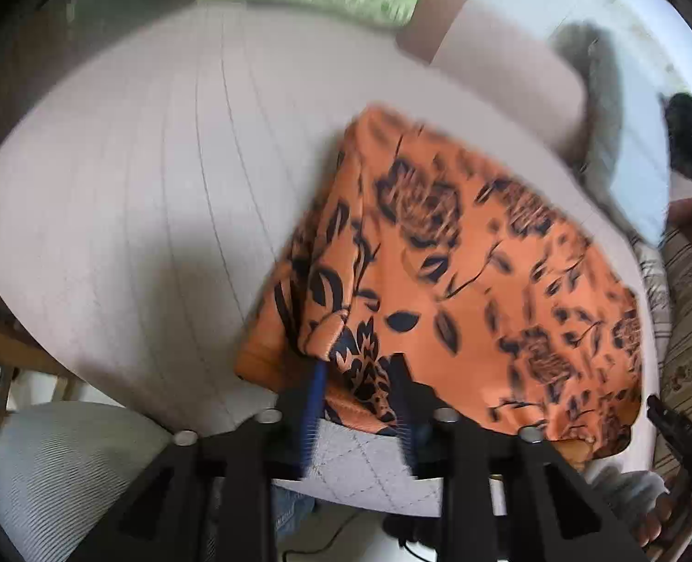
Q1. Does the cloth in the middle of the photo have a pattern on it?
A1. Yes, it does.

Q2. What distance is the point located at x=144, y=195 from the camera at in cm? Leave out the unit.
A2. 18.0

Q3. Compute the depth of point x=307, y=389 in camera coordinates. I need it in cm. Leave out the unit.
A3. 8.9

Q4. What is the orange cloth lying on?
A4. The orange cloth is lying on a pale, quilted-looking surface with stitched lines.

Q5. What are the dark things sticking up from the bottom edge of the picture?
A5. They are the black fingers of a gripper, most likely the one the camera is mounted on.

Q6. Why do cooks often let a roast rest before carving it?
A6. So it keeps more of its juices.

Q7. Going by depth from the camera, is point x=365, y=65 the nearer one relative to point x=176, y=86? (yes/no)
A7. No

